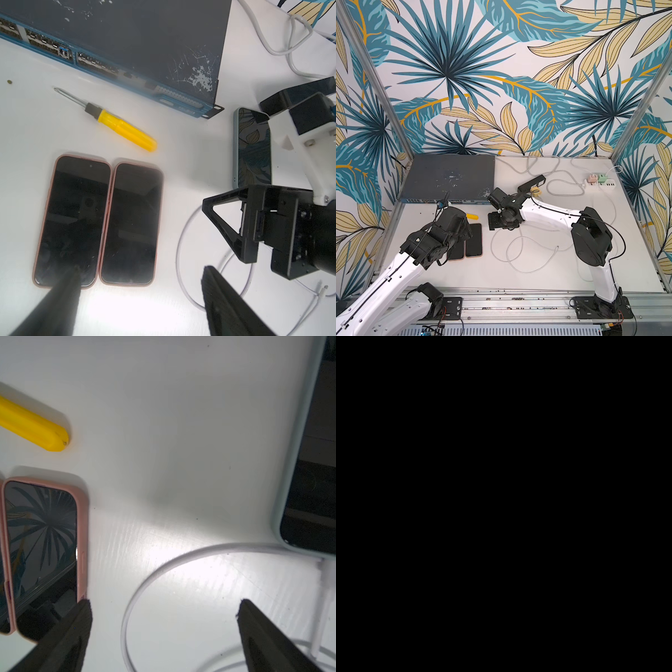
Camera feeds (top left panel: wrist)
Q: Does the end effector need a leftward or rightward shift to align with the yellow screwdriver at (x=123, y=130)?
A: From what I can see, left.
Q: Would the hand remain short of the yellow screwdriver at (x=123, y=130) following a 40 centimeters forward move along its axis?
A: No
